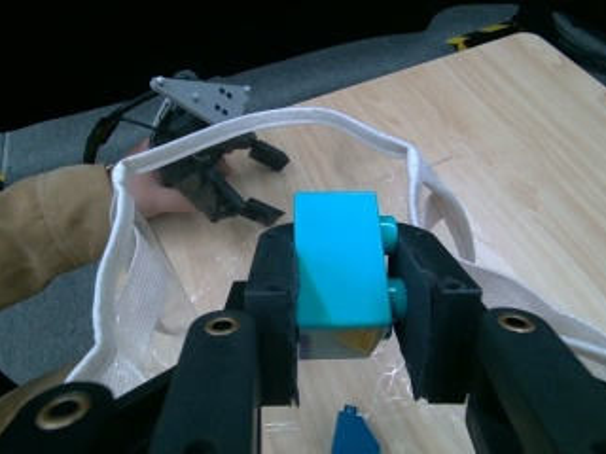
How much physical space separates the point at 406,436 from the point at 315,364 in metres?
0.085

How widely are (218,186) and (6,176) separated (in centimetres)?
136.0

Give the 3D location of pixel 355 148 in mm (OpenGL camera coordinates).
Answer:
(59, 88, -463)

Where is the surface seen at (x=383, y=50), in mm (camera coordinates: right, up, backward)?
(286, 628, -1450)

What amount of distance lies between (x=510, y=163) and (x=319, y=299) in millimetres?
408

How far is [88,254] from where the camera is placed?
0.387 meters

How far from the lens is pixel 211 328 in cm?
7.0

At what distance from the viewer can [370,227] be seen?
100mm

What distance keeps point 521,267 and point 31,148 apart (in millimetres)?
1592

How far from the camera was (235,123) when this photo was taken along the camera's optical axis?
25.1 cm

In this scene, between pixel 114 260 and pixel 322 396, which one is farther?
pixel 322 396

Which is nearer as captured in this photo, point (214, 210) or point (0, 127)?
point (214, 210)

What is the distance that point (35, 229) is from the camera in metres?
0.361

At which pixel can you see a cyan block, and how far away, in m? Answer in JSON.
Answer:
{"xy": [339, 271], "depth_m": 0.092}

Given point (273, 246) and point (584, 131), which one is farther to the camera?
point (584, 131)

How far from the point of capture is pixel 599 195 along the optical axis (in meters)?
0.394

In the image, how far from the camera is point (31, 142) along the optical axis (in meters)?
1.447

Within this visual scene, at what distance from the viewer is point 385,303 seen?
88 millimetres
